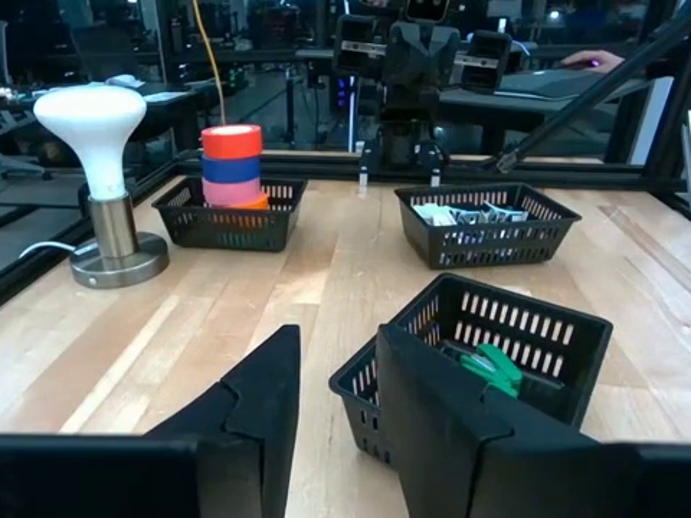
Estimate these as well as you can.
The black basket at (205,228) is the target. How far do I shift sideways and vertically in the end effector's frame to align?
Move 10.7 cm to the left and 8.1 cm down.

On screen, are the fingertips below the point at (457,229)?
Yes.

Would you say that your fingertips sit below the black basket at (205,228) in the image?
Yes.

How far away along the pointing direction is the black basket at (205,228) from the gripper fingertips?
39.3 cm in the pointing direction.

